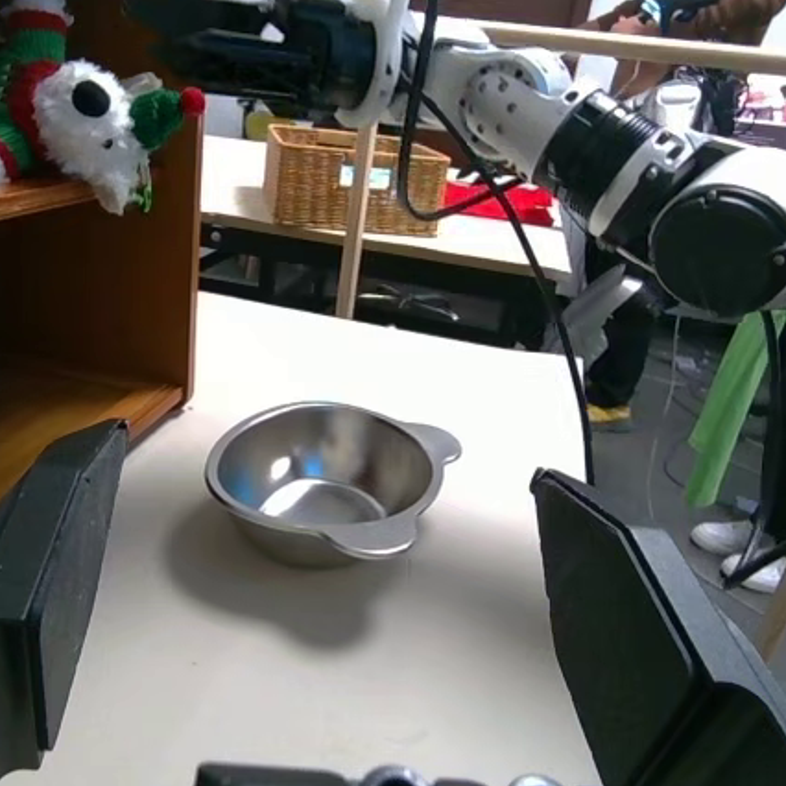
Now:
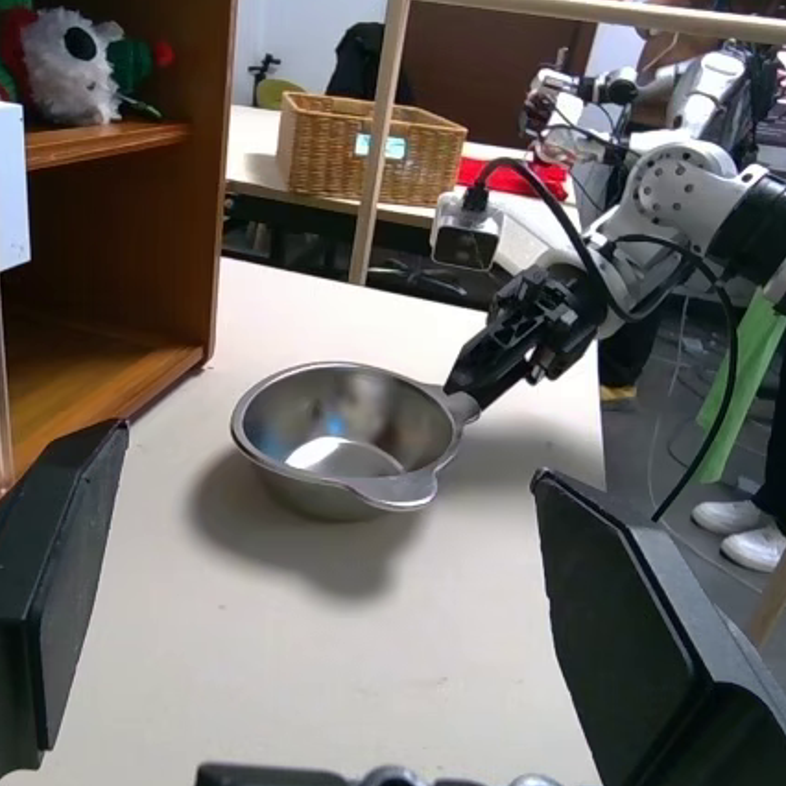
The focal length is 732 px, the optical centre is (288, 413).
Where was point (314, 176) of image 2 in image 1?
[299, 207]
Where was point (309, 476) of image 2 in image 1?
[284, 525]
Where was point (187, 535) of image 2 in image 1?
[162, 587]
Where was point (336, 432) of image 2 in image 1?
[315, 474]
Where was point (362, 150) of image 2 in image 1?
[346, 181]
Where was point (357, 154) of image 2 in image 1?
[341, 185]
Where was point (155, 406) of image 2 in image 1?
[135, 449]
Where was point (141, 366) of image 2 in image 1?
[118, 409]
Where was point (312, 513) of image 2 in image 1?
[290, 560]
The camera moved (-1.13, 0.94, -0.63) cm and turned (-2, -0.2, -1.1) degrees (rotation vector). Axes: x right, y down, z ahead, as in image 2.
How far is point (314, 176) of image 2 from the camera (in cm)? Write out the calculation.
Same point in image 1: (299, 207)
Lens distortion: small
With the camera's turn undone = (299, 207) rotated by (2, 0.2, 1.1) degrees = (306, 179)
Disparity in x = 306 - 314 = -8 px, too small to triangulate
Depth by eye ≈ 121.4 cm
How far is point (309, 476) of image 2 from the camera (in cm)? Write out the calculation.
Same point in image 1: (284, 525)
Lens distortion: small
With the camera's turn undone = (284, 525) rotated by (2, 0.2, 1.1) degrees = (285, 499)
Disparity in x = 285 - 309 = -24 px
Pixels from centre = 285 - 288 = -3 px
Depth = (focal length * move right - pixels from centre * move ahead) / disparity = (732 * (-1.13) - (-3) * (-0.63)) / (-24) = (-827.16 - 1.89) / (-24) = -829.05 / (-24) = 34.5 cm
